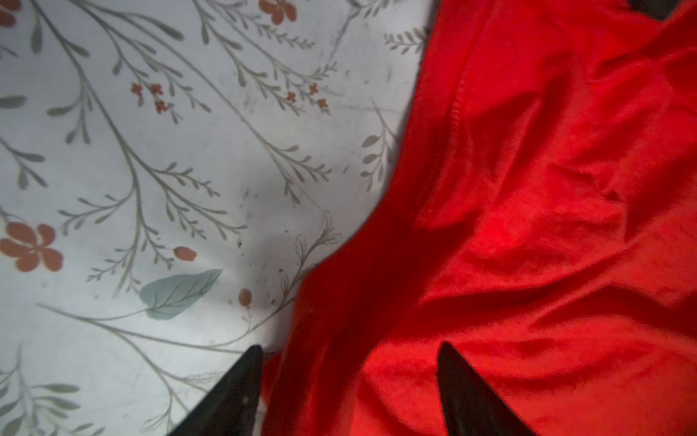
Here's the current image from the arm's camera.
At what distance from the camera does the spot at pixel 522,150 appear (centimetres)? A rough figure will do.
Answer:
It's about 13 centimetres away.
Guess how far the spot at pixel 580,90 is from the lens. Use centimetres. A rough figure will do.
Answer:
It's roughly 12 centimetres from the lens.
From where this photo was taken, how far away is the spot at pixel 123,286 (centimetres)? A rough figure will do.
Answer:
10 centimetres from the camera.
Depth ordering question: the spot at pixel 572,52 in front of the spot at pixel 147,278 relative to the camera? Return a boolean.
Answer:
false
Looking at this photo, what's the depth of the spot at pixel 570,253 (centimetres)? A rough figure will do.
Answer:
Roughly 14 centimetres from the viewpoint.
What's the depth to the spot at pixel 272,99 (centimetres)? A rough figure will do.
Answer:
I'd say 10 centimetres.
Could you tell me how far apart the spot at pixel 570,253 and the spot at pixel 123,286 really are (centimetres)? A rough figure will do.
Answer:
That's roughly 22 centimetres.
How far from the spot at pixel 580,90 is the spot at pixel 272,99 (centimetres)? A rough figure will do.
Answer:
Approximately 15 centimetres.
